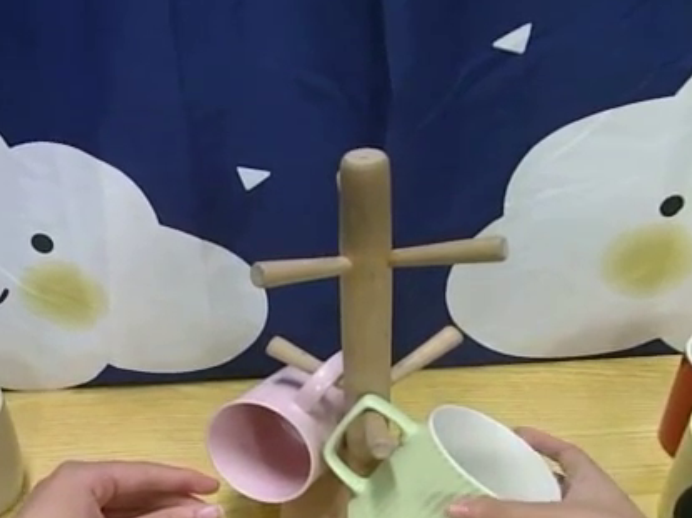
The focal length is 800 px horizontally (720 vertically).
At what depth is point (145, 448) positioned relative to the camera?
62.1 centimetres

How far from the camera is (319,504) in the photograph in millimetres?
547

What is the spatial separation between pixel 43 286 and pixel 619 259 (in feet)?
1.47

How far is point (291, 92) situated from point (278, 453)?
11.14 inches

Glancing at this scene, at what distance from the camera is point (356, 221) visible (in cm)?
41.4

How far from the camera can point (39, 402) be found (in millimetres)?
673

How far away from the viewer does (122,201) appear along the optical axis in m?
0.59

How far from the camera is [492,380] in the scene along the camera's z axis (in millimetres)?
697

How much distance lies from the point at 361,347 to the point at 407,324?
0.22m

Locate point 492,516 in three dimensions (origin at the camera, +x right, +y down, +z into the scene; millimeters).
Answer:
(73, 147, 415)

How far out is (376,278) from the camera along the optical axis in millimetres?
433

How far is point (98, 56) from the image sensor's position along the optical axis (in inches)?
21.28

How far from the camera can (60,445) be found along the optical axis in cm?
62.5

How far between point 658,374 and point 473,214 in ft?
0.77

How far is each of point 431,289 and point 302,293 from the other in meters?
0.10

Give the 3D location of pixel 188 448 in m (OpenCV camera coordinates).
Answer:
(-0.124, 0.168, 0.614)

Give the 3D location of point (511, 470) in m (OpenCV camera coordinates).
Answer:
(0.090, 0.131, 0.455)
